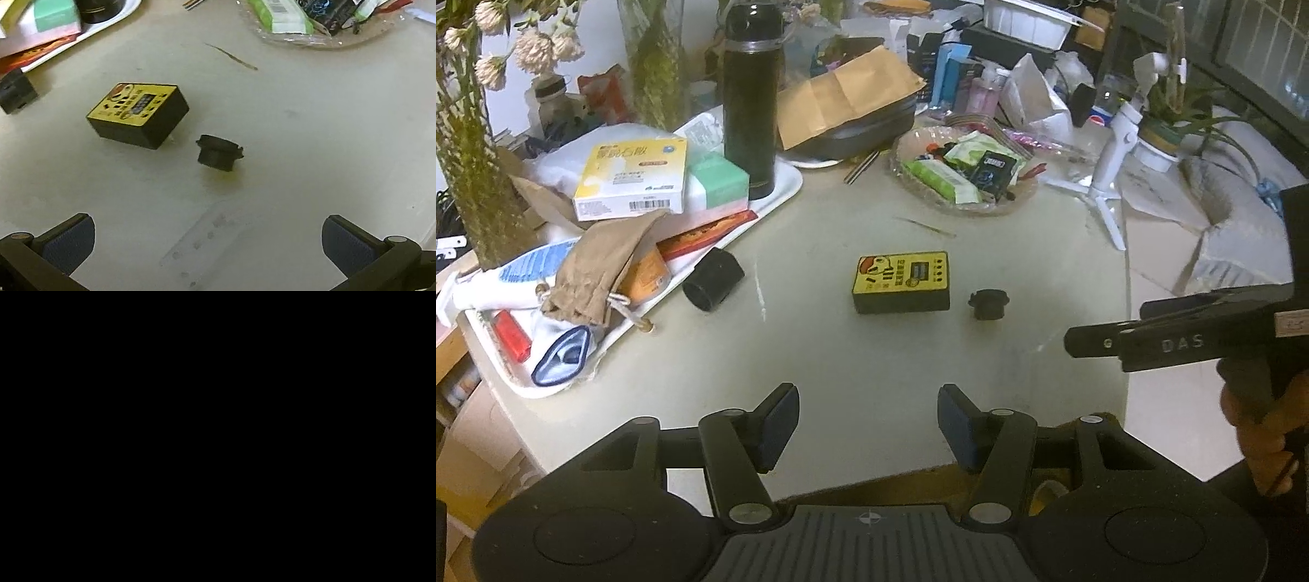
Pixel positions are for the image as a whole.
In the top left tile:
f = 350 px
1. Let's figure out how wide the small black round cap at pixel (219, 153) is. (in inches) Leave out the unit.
1.3
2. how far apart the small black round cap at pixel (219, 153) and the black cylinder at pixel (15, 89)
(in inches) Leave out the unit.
10.0
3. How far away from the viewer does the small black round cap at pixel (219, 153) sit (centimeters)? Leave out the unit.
27.7
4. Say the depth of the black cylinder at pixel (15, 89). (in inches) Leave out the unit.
14.1
